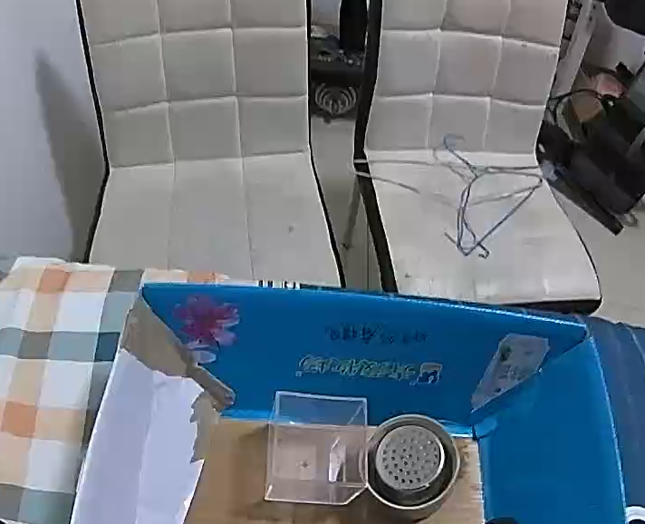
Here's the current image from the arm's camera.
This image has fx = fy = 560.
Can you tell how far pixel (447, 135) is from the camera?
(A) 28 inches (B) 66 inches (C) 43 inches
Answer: C
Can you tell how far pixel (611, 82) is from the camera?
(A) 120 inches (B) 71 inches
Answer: B
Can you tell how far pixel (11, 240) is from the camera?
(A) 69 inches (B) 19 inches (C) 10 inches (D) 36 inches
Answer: D
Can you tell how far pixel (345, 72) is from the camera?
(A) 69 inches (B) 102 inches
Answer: A
